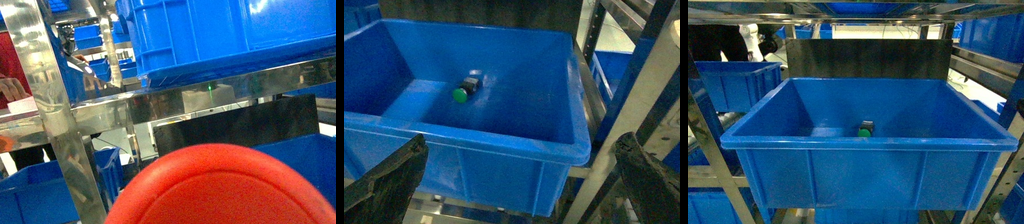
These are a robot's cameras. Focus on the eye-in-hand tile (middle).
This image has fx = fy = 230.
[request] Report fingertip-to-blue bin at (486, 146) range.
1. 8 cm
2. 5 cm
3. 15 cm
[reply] 3
